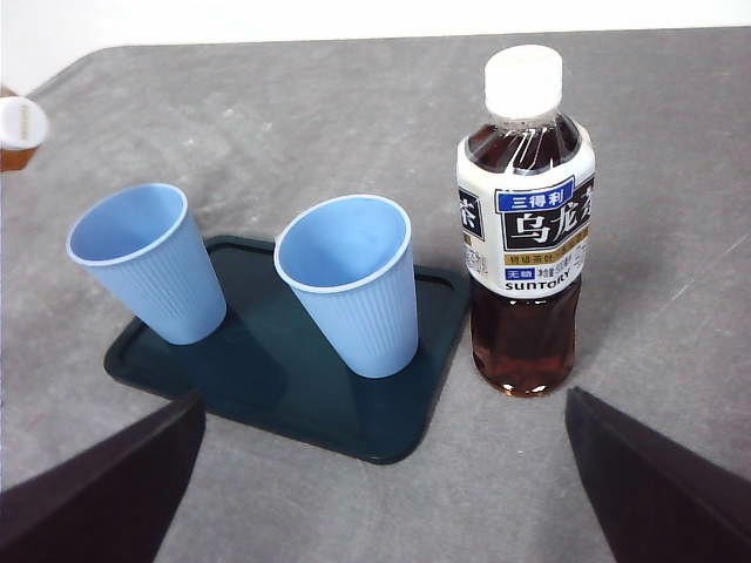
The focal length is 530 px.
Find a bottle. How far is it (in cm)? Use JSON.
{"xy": [525, 169], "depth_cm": 21.8}
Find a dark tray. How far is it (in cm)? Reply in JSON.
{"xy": [266, 372], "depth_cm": 38.4}
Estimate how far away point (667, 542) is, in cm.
8.6
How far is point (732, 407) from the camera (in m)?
0.307
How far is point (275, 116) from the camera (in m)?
0.642
